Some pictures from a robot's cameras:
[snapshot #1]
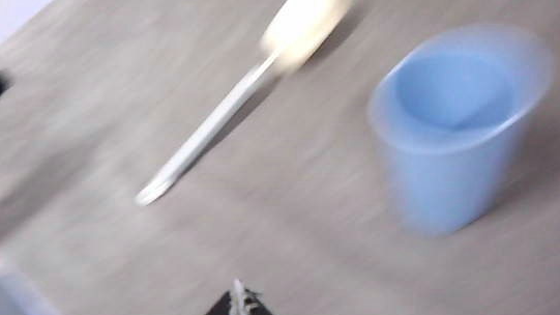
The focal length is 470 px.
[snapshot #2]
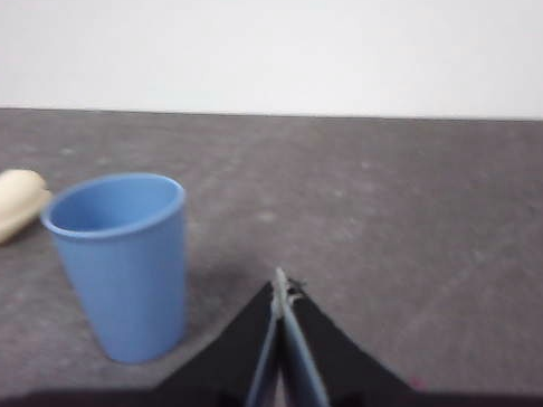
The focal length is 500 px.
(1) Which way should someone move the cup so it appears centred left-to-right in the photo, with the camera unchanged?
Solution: right
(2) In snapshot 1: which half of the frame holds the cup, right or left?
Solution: right
